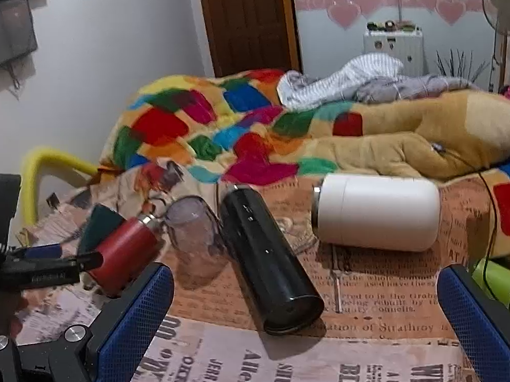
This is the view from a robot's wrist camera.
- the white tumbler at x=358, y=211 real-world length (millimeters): 141
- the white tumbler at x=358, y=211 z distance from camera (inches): 13.0
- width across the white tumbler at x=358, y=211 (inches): 3.2
